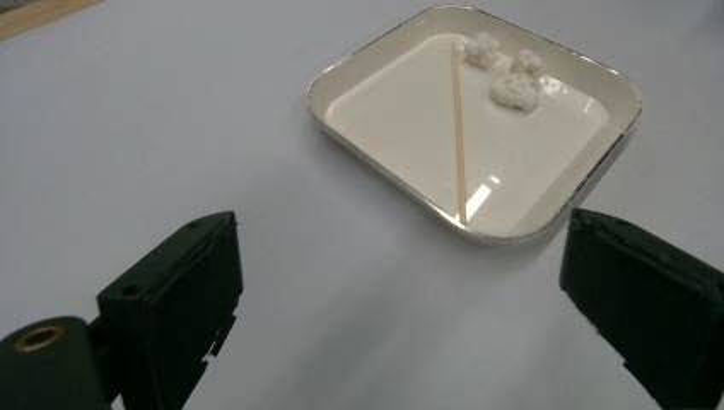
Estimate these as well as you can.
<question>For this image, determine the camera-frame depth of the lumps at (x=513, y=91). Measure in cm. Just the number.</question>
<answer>21.4</answer>
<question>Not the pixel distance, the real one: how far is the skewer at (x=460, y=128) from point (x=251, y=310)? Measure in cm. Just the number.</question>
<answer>14.7</answer>
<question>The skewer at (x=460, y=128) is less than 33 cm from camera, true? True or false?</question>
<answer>true</answer>
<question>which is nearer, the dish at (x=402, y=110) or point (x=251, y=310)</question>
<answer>point (x=251, y=310)</answer>
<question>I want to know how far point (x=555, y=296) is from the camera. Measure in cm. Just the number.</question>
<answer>15.9</answer>
